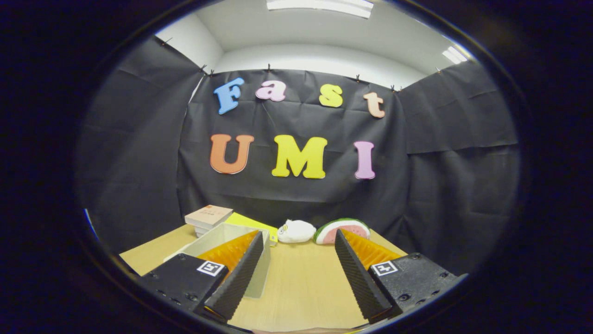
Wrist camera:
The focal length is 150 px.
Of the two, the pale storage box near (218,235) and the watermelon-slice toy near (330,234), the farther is the watermelon-slice toy.
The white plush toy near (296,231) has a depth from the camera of 25.2 in.
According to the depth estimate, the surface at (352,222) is 25.8 in from the camera.
